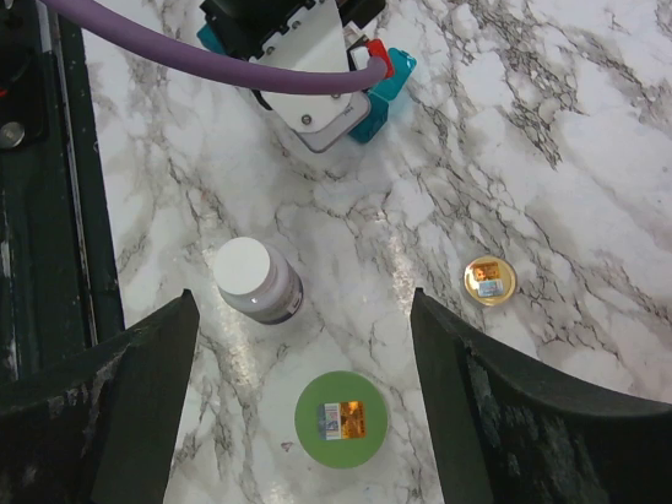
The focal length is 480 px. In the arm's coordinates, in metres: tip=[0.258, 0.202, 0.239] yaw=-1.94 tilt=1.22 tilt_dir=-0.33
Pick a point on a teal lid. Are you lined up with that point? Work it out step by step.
Teal lid: pixel (341, 410)
Going straight down, the gripper lands at: (353, 375)
Gap right in the image: about 0.000 m
Gap up in the image: about -0.027 m
Image right, in the arm's axes = (cos(yaw), sin(yaw)) = (cos(-1.94), sin(-1.94)) = (-0.361, -0.933)
Image up, in the arm's axes = (-sin(yaw), cos(yaw)) = (0.933, -0.361)
Move = gap right * image right + gap up * image up = 0.000 * (-0.361, -0.933) + (-0.027) * (0.933, -0.361) = (-0.025, 0.010) m
Goal = tip + move = (0.258, 0.202) + (-0.025, 0.010) = (0.233, 0.212) m
Distance to move = sqrt((-0.025)^2 + 0.010^2) = 0.027 m
Lined up (within 0.02 m)? 0.027 >= 0.02, so no
